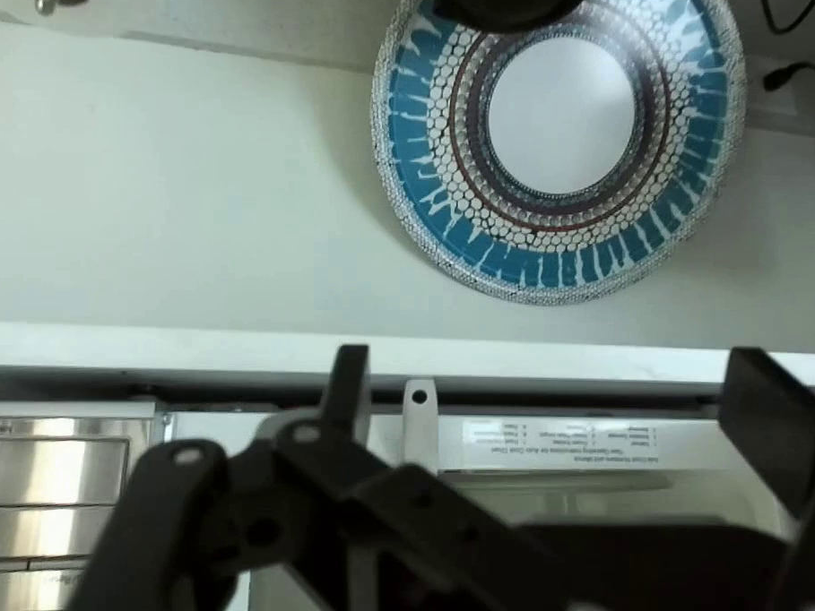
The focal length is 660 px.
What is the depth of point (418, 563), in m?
0.083
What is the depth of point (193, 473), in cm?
10.1
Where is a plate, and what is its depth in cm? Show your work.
Pixel: (555, 130)
Edge pixels: (373, 135), (741, 135)
Size in the image = 741 − 373 = 368 px
Physical size ≈ 42.8 cm
Depth = focal length × physical size / size in the image = 660 × 42.8 / 368 = 76.8 cm
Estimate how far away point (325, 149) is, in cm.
75.4
